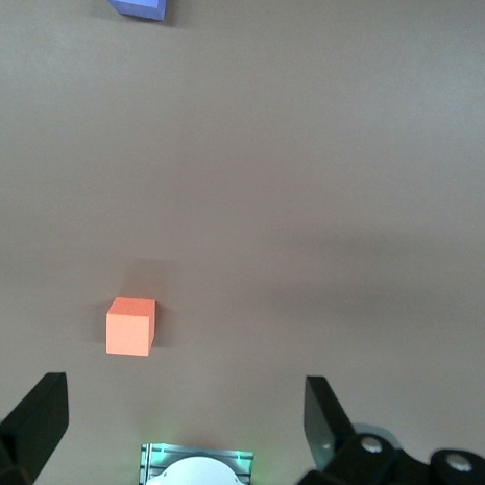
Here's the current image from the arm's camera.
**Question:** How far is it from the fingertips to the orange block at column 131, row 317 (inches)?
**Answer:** It's 16.4 in.

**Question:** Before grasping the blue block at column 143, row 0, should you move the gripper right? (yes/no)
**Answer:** No.

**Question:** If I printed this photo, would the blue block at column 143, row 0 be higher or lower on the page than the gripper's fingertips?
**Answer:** The blue block at column 143, row 0 is higher in the photo.

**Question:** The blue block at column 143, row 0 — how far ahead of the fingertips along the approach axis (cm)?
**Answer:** 32.7 cm from the fingertips.

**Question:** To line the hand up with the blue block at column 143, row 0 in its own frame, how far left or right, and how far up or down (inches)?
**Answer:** Shift 2.7 in left and 11.5 in up.

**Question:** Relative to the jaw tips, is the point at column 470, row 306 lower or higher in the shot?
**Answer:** In the shot, the point at column 470, row 306 appears higher than the jaw tips.

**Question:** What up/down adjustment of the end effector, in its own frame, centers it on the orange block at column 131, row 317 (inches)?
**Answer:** Move 3.9 in down.

